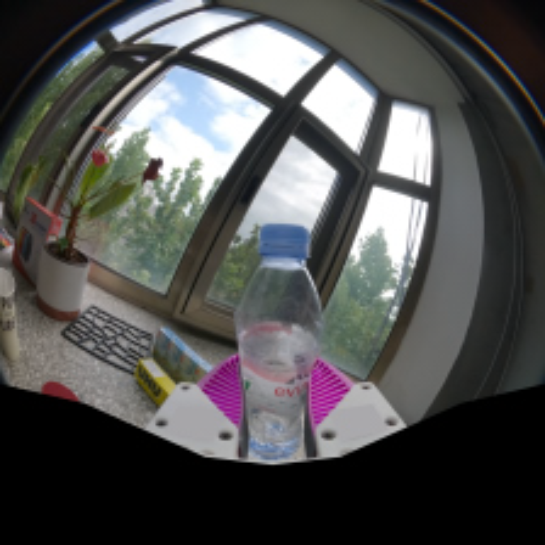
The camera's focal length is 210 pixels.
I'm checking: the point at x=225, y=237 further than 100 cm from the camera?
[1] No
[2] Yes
[1]
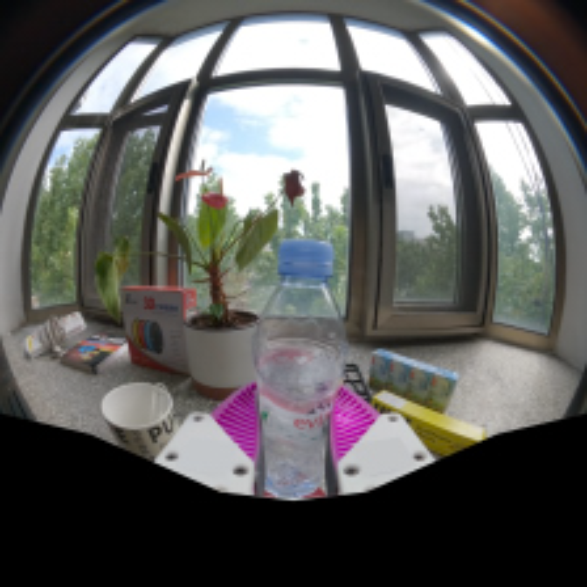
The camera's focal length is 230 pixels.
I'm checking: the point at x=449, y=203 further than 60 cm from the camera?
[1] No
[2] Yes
[2]
